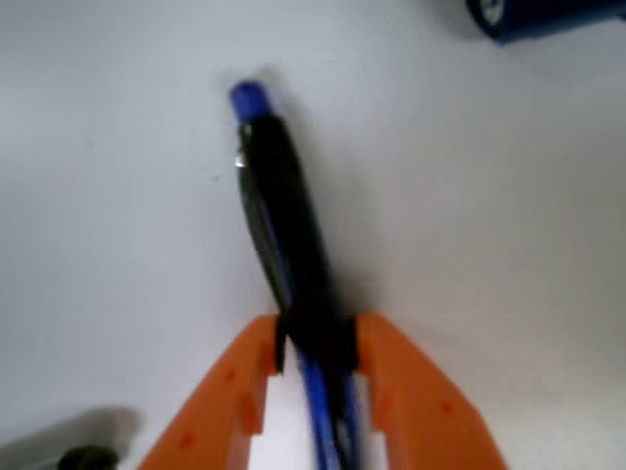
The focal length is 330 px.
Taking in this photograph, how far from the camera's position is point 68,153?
13.0 cm

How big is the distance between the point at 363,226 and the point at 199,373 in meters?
0.089

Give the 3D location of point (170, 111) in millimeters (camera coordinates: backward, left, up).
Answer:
(-122, 56, 47)

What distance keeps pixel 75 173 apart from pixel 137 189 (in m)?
0.027

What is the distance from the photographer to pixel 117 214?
13.2cm

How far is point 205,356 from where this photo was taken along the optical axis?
0.443 ft

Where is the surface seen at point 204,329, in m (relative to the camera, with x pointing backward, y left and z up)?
(-0.133, 0.048, -0.035)

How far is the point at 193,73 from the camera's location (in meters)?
0.119

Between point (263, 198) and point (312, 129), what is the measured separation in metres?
0.031

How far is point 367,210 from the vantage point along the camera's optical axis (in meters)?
0.125

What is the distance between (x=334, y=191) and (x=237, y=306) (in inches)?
2.30

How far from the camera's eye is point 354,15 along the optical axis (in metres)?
0.112

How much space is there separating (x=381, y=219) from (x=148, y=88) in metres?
0.098

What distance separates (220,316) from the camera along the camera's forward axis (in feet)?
0.432

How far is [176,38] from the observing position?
117 millimetres

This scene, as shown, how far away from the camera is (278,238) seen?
119 millimetres

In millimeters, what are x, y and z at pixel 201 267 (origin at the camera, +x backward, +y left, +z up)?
(-130, 48, -10)
